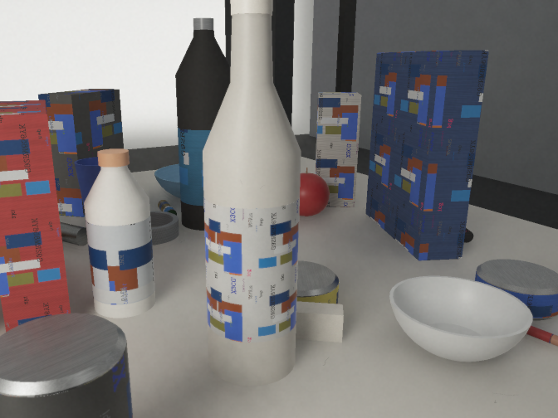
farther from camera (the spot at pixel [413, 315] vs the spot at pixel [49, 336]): The spot at pixel [413, 315]
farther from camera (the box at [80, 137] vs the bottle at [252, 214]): The box
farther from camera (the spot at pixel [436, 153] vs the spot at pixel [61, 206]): The spot at pixel [61, 206]
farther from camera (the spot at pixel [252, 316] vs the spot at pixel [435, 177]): The spot at pixel [435, 177]
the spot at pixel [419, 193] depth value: 25.7 inches
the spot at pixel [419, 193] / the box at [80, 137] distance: 20.9 inches
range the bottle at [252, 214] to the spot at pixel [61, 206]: 22.6 inches
